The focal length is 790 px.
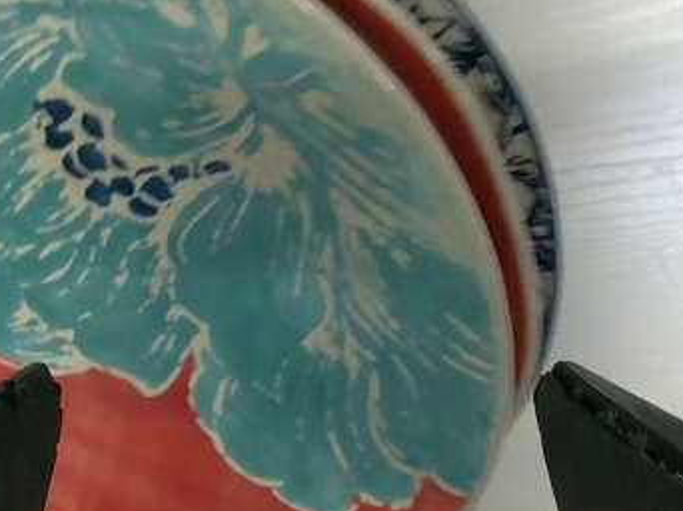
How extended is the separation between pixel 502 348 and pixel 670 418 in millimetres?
56

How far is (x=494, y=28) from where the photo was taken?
194 mm

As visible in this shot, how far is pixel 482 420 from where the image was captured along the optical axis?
0.18 m

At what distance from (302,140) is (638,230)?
0.10 m

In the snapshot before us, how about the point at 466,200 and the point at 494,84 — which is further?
the point at 494,84

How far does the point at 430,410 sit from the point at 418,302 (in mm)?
29

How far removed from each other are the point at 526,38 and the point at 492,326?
7.5 centimetres

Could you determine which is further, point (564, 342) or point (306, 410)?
point (564, 342)

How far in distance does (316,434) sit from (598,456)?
0.314 feet

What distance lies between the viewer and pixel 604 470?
11.7 cm

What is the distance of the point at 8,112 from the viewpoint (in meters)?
0.18

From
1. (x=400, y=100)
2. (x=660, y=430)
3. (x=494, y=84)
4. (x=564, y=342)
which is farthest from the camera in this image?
(x=564, y=342)

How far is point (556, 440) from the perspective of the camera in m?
0.14

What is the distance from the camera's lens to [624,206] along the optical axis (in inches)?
8.21

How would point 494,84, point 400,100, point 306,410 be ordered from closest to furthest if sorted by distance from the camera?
1. point 400,100
2. point 494,84
3. point 306,410

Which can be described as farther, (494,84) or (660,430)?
(494,84)

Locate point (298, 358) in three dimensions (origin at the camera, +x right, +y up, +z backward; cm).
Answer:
(-1.1, -2.6, -19.5)

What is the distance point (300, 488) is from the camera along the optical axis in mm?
210

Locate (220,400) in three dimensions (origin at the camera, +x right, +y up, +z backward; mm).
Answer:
(-32, -38, -208)

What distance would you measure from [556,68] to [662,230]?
0.171 ft

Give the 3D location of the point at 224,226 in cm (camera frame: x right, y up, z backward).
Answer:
(-2.7, 0.7, -18.1)

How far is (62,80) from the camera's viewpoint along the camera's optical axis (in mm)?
169

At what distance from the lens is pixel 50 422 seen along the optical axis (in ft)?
0.46
